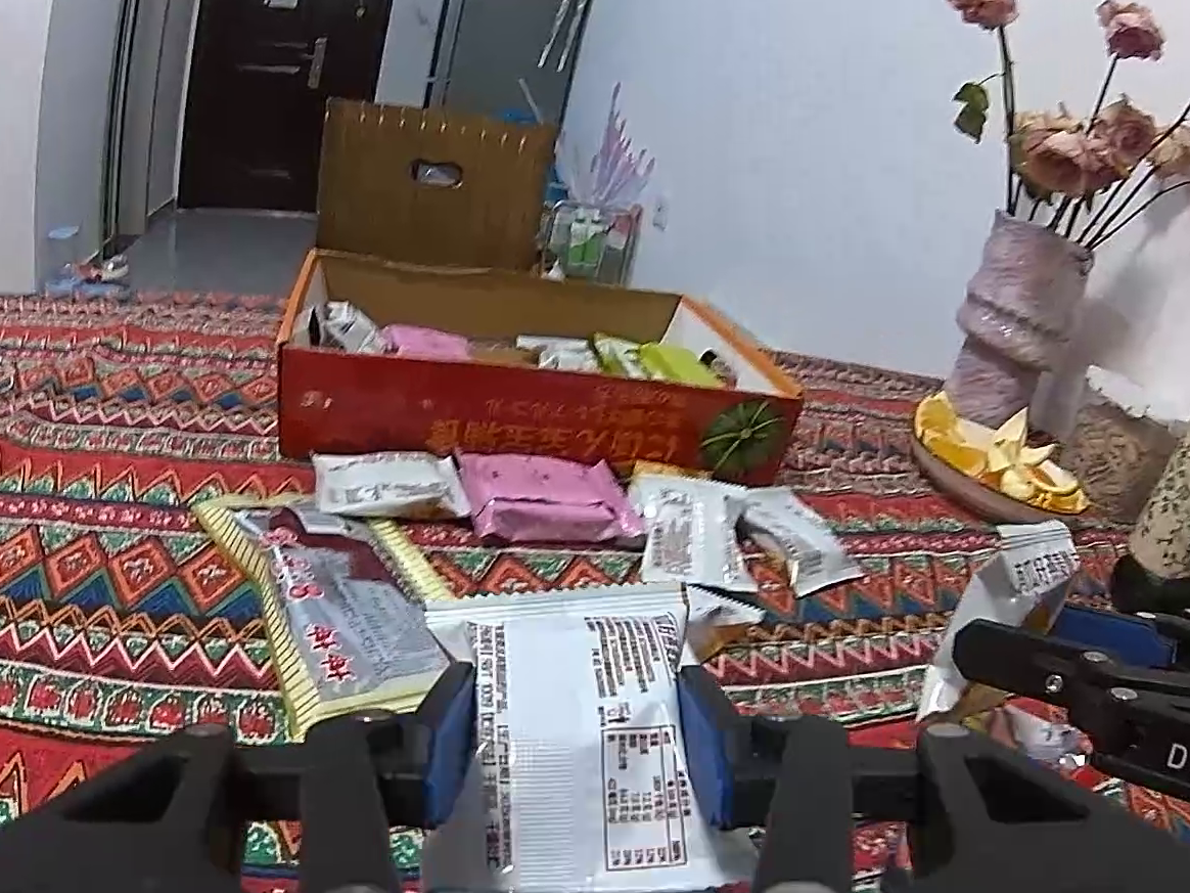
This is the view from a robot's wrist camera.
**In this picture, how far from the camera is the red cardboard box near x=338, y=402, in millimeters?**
Its depth is about 405 millimeters.

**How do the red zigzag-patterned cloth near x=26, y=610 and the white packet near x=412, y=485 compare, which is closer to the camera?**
The red zigzag-patterned cloth is closest.

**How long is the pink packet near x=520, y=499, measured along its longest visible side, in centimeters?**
Probably 8.7 centimeters.

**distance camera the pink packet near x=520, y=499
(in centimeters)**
The pink packet near x=520, y=499 sits about 39.4 centimeters away.

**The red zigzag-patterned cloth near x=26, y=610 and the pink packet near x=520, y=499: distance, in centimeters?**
That's roughly 25.0 centimeters.

